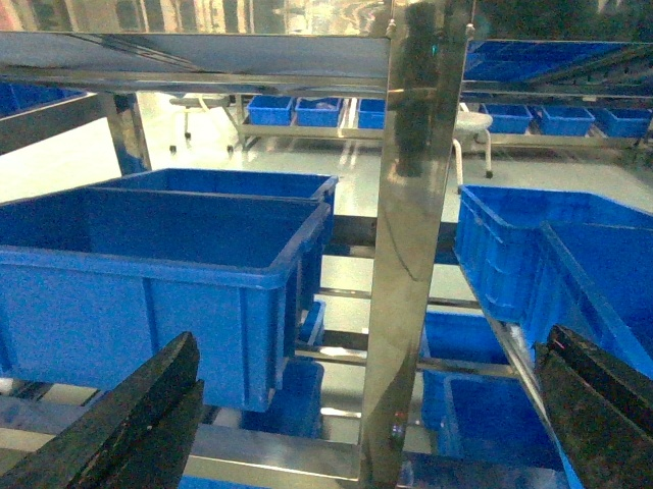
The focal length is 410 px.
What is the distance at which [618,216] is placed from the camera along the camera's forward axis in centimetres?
86.3

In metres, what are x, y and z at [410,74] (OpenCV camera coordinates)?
(0.039, -0.094, 0.214)

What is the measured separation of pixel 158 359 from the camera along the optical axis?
0.283 feet

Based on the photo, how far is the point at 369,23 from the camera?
0.687 feet

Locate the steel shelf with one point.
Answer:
(418, 234)

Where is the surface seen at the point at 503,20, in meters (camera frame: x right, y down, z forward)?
(0.084, -0.116, 0.203)

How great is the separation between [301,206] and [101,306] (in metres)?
0.36

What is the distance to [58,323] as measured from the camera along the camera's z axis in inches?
17.67

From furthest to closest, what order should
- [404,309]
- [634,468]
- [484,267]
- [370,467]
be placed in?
[484,267], [370,467], [404,309], [634,468]

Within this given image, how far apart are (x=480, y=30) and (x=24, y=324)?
1.720 ft

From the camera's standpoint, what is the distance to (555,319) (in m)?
0.49

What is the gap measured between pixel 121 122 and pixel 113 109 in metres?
0.04

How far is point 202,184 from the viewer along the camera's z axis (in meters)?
1.10

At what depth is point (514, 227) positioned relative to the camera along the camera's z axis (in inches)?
24.39

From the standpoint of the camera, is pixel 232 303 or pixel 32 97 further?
pixel 32 97

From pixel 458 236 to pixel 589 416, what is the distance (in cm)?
90.4

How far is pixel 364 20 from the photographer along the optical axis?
0.684 ft

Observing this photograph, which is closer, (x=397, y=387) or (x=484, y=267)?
(x=397, y=387)
